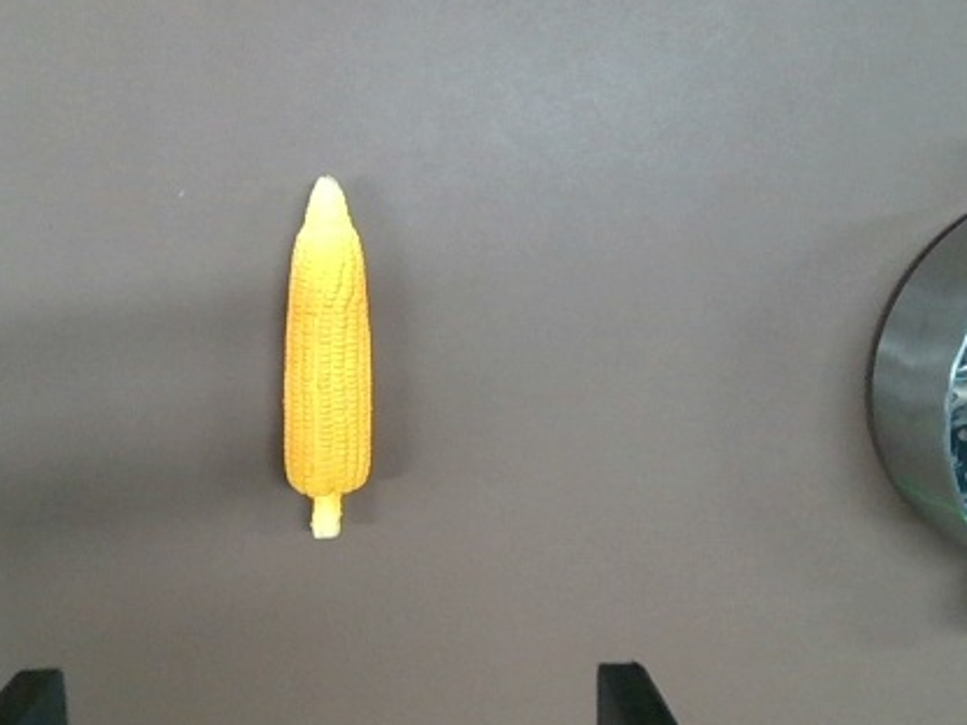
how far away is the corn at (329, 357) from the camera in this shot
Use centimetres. 50.1 cm
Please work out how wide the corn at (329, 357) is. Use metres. 0.047 m
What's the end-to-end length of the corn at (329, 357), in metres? 0.213 m
